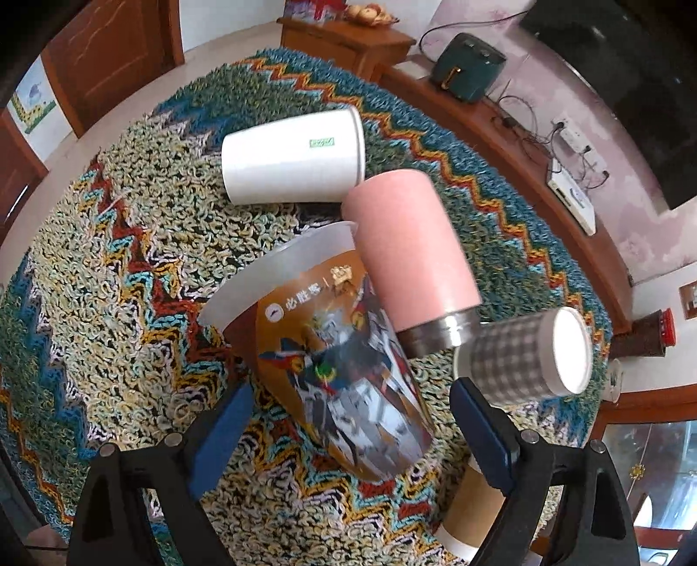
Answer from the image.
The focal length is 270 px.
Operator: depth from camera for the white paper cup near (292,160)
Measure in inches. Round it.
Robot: Close to 5 in.
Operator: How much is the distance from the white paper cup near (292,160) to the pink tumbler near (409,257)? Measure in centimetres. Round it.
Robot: Estimated: 9 cm.
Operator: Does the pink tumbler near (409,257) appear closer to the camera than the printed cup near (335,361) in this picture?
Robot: Nope.
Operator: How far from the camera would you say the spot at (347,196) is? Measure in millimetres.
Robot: 155 mm.
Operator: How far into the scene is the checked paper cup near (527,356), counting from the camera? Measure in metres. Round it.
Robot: The camera is 0.13 m from the checked paper cup near (527,356).
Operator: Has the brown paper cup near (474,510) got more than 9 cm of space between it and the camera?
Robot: Yep.
